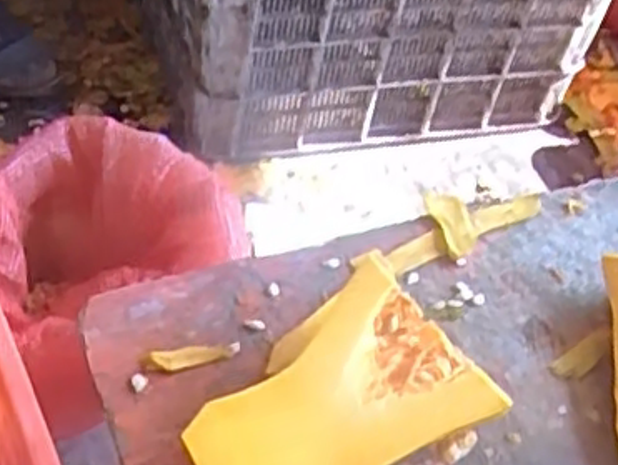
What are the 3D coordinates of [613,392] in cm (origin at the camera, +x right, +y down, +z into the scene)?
(17.8, 9.3, 58.4)

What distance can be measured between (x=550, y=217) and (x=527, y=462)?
20.9 centimetres

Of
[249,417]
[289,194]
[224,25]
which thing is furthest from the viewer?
[289,194]

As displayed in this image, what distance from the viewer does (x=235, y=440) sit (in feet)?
1.610

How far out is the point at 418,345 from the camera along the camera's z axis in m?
0.539

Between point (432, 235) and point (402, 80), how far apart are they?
496 millimetres

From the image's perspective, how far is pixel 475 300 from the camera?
642 mm

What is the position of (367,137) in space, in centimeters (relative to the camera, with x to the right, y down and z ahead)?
(7.0, -11.5, 118.4)

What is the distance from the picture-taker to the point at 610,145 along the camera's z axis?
126.4cm

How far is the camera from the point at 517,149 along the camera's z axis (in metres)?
1.231

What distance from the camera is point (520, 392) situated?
0.592 metres

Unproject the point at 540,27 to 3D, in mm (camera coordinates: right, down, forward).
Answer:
(268, -237, 1140)

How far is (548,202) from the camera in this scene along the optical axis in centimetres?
72.1

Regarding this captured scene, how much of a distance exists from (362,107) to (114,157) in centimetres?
36.4

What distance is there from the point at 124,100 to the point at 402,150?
340 mm

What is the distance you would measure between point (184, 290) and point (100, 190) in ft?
1.066

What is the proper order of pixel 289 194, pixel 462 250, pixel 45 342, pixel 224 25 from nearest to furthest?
pixel 462 250
pixel 45 342
pixel 224 25
pixel 289 194

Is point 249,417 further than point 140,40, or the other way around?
point 140,40

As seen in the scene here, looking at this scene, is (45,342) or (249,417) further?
(45,342)

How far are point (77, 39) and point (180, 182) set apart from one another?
18.09 inches

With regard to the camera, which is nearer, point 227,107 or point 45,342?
point 45,342

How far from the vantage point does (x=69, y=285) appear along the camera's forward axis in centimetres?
93.0

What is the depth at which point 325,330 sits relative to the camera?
1.779ft
